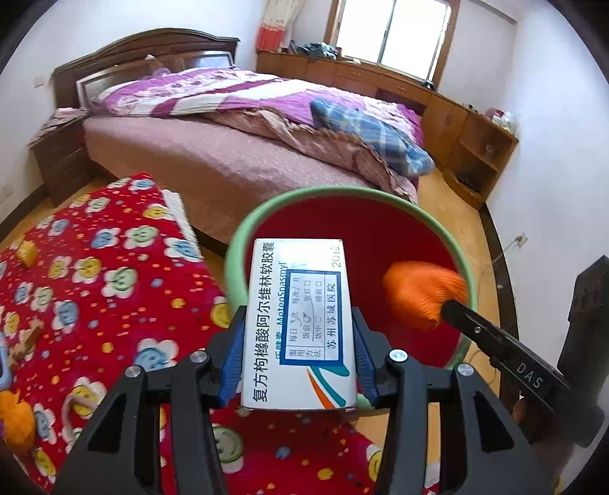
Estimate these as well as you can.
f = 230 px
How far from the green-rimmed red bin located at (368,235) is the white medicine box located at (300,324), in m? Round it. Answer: About 0.23 m apart.
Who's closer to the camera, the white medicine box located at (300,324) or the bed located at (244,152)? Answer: It looks like the white medicine box is nearer.
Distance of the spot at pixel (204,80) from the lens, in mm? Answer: The camera is 1339 mm from the spot at pixel (204,80).
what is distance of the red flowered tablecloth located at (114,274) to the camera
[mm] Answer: Approximately 166 mm.
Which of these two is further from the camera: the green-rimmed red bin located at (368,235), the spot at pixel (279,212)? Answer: Looks like the green-rimmed red bin located at (368,235).
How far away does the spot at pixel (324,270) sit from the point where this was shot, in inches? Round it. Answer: 5 in, roughly.
